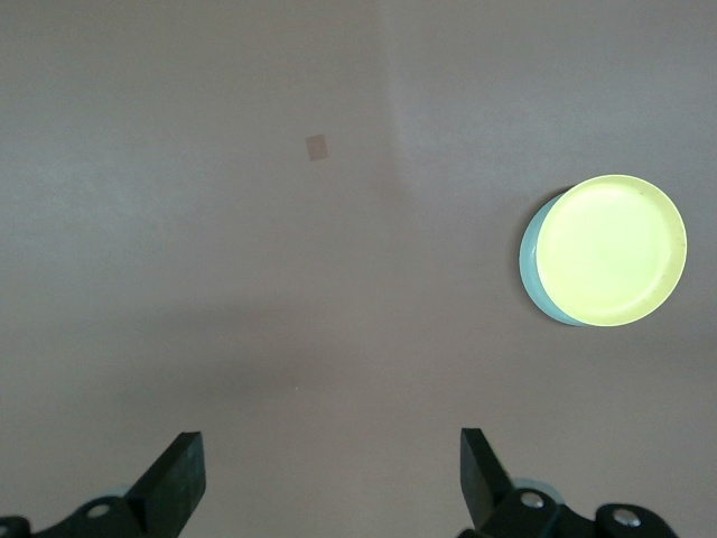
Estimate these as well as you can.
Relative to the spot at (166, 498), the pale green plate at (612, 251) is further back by 41.6 cm.
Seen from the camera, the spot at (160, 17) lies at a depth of 53.0 cm.
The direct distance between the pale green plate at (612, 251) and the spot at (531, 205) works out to 11.3 cm.
